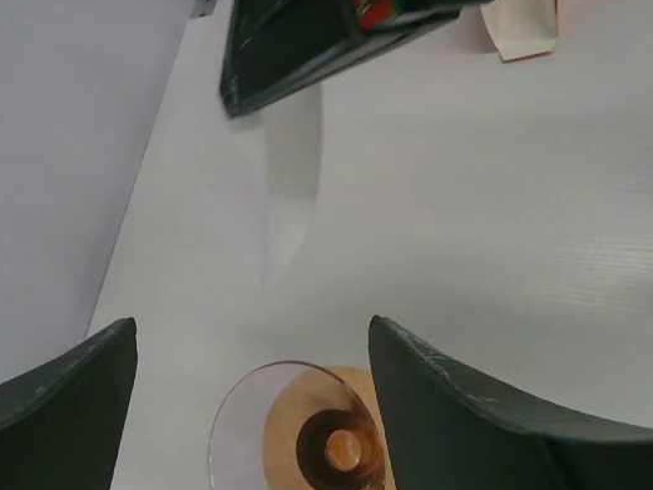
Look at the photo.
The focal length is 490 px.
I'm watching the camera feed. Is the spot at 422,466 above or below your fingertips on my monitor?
In the image, the spot at 422,466 is below the fingertips.
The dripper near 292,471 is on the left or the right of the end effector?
Pretty sure it's right.
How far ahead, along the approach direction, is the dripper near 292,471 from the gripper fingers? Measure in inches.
1.2 in or so.
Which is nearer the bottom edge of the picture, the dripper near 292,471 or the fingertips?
The dripper near 292,471 is nearer the bottom of the picture than the fingertips.
